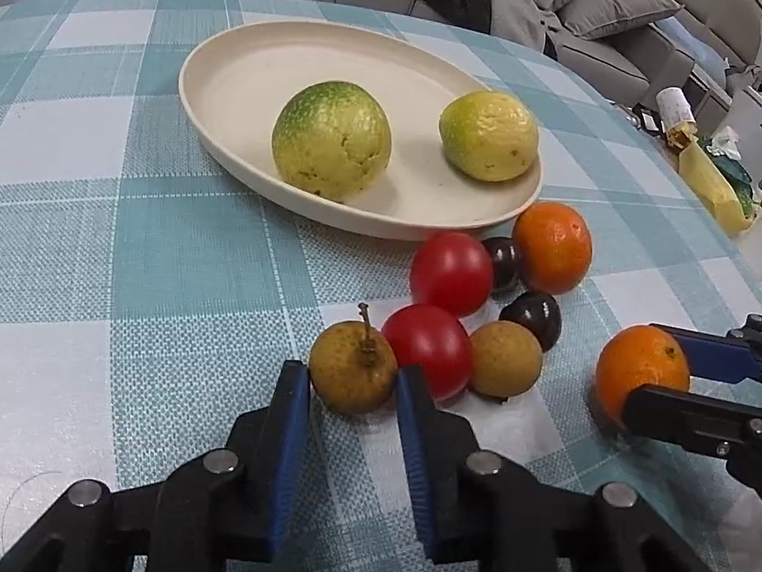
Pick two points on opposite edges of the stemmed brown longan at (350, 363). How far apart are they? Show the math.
Actual size ≈ 2.7 cm
Edges: (331, 325), (374, 410)
Apparent size = sqrt((374 - 331)^2 + (410 - 325)^2) = 95 px
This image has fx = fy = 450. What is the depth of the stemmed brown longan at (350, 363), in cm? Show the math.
Distance from the camera = focal length * actual size / apparent size = 450 * 2.7 / 95 = 12.8 cm
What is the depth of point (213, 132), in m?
0.202
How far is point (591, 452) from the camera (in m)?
0.146
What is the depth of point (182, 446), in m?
0.116
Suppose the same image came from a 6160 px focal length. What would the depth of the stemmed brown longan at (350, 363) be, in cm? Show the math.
Distance from the camera = focal length * actual size / apparent size = 6160 * 2.7 / 95 = 175.1 cm
